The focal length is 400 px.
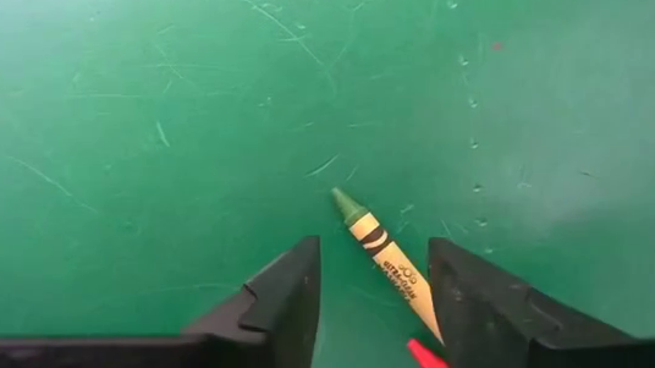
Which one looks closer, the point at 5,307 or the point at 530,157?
the point at 530,157

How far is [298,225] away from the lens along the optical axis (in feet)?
0.431

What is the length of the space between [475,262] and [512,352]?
0.085 ft

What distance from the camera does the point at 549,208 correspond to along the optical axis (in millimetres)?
117

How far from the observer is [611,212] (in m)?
0.114

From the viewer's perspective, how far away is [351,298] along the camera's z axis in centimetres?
12.8

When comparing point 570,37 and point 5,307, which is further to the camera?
point 5,307

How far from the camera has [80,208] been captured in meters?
0.146

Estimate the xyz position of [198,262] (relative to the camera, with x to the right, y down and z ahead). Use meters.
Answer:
(-0.044, 0.027, 0.138)

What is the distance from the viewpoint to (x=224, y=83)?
136 millimetres

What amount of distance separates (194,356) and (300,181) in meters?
0.097

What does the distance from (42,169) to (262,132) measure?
86 millimetres

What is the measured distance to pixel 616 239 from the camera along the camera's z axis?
4.48 inches

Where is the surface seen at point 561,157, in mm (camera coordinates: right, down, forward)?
(71, -8, 117)

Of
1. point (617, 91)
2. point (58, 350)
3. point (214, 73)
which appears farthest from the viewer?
point (214, 73)

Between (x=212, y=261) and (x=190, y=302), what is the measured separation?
1.7cm

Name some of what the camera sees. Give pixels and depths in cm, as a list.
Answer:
- cream wrapper (381, 252): 12.1 cm

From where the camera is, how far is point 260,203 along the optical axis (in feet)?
0.439
